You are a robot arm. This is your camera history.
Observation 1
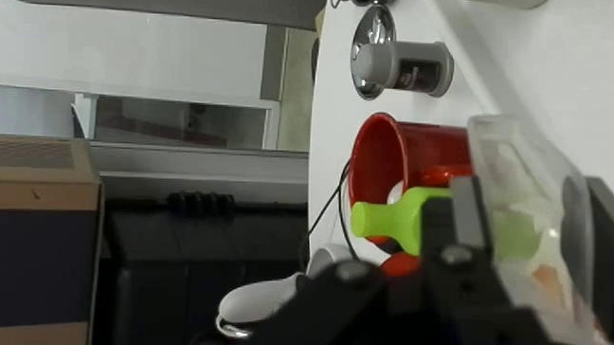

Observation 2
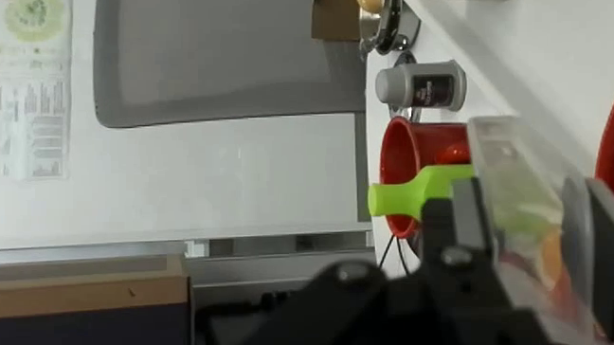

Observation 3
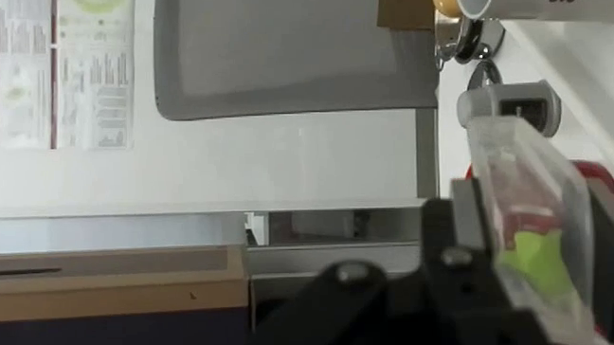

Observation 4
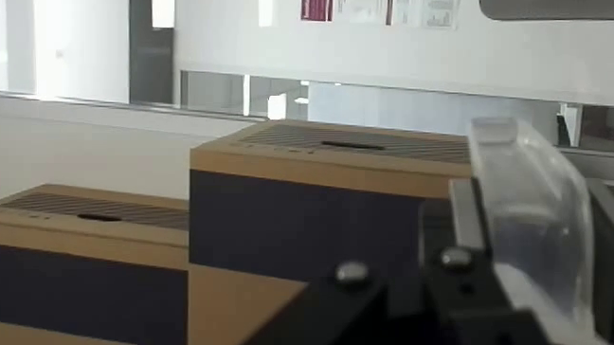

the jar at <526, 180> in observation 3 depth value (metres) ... 0.16
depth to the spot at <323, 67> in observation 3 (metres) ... 1.02
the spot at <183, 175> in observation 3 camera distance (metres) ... 2.35
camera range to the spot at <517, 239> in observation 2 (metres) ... 0.15
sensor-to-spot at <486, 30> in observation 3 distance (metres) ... 0.61
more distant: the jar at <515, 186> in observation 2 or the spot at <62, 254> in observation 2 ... spot at <62, 254> in observation 2
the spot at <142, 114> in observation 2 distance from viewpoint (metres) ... 1.06
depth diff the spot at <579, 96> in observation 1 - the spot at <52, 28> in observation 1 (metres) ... -1.80
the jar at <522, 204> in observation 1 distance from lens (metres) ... 0.16
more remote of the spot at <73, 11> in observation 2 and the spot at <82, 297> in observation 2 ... spot at <73, 11> in observation 2
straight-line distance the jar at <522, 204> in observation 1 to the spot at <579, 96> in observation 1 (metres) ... 0.29
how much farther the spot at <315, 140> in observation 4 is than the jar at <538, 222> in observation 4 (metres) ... 0.89
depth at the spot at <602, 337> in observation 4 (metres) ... 0.15
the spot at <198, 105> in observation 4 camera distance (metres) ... 2.62
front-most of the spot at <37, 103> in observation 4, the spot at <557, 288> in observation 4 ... spot at <557, 288> in observation 4
